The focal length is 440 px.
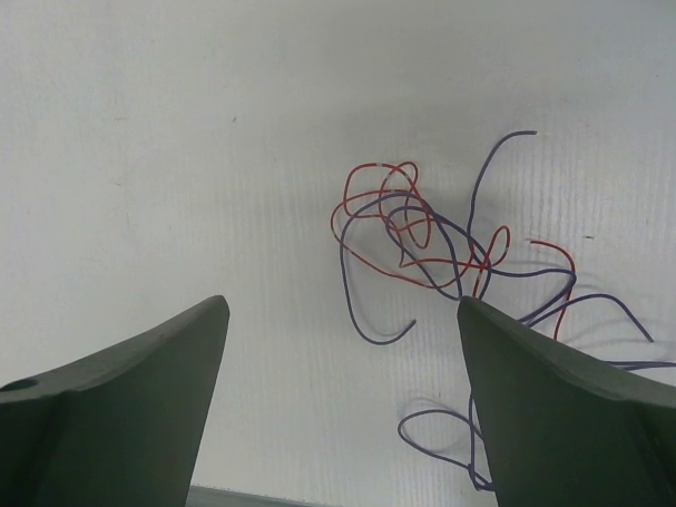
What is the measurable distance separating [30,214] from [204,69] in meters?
0.177

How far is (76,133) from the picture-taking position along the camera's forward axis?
0.302 meters

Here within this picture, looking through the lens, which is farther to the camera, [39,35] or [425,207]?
[39,35]

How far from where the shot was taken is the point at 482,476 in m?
0.261

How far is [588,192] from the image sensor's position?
8.75 inches

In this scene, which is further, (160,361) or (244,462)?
(244,462)

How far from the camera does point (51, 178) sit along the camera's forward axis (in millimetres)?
313

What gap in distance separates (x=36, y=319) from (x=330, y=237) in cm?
24.9

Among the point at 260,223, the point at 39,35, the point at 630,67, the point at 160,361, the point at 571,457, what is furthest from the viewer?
the point at 39,35

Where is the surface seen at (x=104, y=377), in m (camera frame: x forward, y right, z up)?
(0.081, -0.044, -0.023)

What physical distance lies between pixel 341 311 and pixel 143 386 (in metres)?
0.184

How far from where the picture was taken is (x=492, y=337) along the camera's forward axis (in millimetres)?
115

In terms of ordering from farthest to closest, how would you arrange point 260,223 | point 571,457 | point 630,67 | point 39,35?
point 39,35
point 260,223
point 630,67
point 571,457

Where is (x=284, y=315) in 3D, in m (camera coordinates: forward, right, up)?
(0.279, -0.034, -0.040)

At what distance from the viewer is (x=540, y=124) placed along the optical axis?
224 millimetres

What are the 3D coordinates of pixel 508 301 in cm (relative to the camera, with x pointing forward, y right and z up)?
(24.1, 9.5, -2.7)

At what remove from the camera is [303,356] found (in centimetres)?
28.0

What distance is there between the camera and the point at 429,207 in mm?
244

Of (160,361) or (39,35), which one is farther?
(39,35)

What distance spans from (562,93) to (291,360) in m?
0.219

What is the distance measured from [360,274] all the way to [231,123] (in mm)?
123

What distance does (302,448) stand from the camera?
291 mm

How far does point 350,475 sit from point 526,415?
8.77 inches
